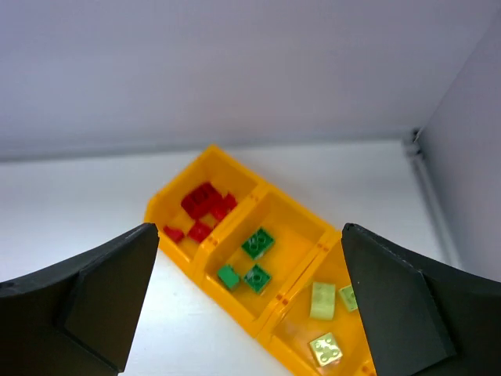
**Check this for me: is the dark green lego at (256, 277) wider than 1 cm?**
yes

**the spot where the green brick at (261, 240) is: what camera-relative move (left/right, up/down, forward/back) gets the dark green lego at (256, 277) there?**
right 0.9 cm, up 4.9 cm, forward 2.9 cm

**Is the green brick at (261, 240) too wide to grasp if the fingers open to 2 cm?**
yes

